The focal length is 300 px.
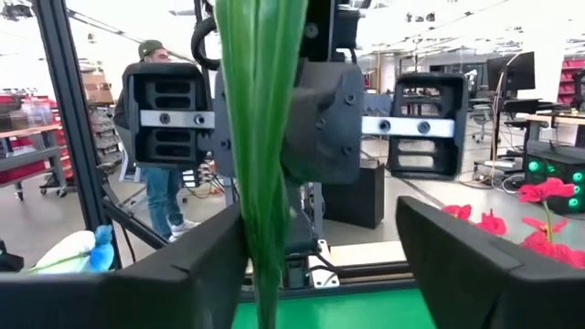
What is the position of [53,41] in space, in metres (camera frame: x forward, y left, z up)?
(0.474, 0.386, 0.196)

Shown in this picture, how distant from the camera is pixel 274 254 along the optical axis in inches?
3.68

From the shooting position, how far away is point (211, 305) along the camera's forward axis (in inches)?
2.73

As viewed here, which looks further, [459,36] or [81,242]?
[459,36]

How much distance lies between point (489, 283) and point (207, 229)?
0.07 metres

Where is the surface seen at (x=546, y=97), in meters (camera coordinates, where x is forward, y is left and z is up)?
(3.162, -2.781, 0.702)

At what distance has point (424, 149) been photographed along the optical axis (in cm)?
16.4

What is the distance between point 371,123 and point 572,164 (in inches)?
135.29

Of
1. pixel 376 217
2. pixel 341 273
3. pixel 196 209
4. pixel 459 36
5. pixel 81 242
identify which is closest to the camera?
pixel 81 242

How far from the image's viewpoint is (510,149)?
13.003 feet

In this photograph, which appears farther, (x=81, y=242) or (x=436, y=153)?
(x=81, y=242)

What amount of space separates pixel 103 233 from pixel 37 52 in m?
4.78

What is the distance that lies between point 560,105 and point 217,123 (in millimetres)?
3932

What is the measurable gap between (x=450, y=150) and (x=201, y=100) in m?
0.14

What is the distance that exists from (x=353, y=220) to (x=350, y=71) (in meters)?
2.72

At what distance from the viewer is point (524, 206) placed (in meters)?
2.87

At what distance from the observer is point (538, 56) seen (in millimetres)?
3153

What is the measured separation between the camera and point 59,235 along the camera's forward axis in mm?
2765

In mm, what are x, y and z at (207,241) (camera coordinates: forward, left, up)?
(71, 20, -19)

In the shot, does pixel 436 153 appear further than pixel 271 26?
Yes

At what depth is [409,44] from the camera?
4816mm

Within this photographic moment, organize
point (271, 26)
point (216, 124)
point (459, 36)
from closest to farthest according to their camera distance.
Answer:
point (271, 26) < point (216, 124) < point (459, 36)

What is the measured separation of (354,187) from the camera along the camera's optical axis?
8.733ft
